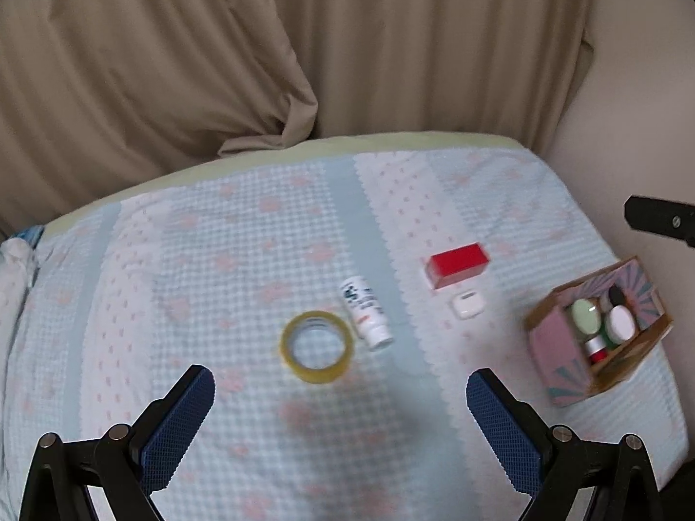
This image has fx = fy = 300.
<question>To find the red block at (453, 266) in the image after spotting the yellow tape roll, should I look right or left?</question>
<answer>right</answer>
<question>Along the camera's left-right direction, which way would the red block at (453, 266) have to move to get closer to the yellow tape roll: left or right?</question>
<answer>left</answer>
